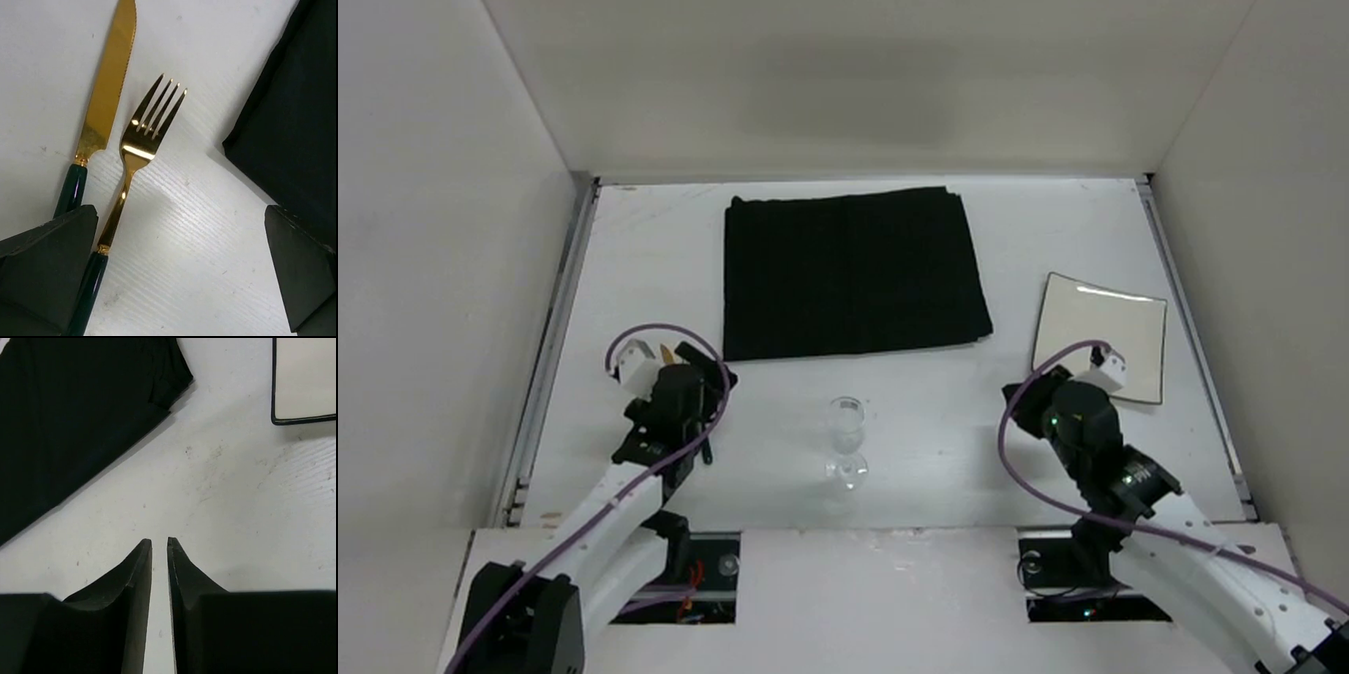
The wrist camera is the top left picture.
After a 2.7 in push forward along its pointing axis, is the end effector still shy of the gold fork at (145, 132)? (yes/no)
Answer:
No.
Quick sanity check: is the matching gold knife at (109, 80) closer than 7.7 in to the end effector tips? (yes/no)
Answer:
Yes.
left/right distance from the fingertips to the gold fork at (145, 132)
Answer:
1.0 in left.
